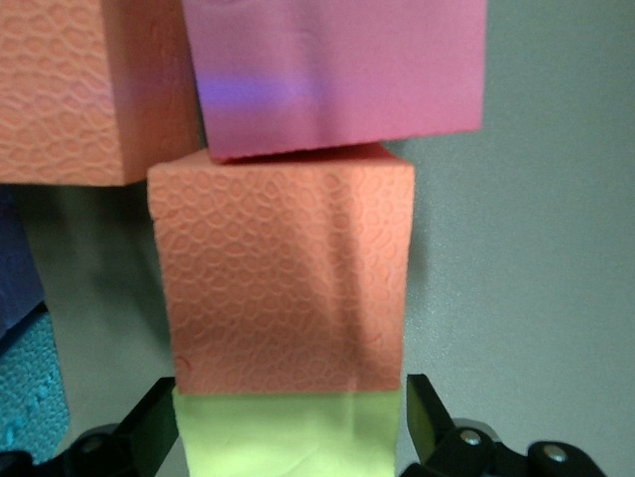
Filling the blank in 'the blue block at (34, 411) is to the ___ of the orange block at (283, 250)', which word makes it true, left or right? left
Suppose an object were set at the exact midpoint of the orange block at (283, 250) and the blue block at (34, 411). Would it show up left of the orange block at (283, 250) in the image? yes
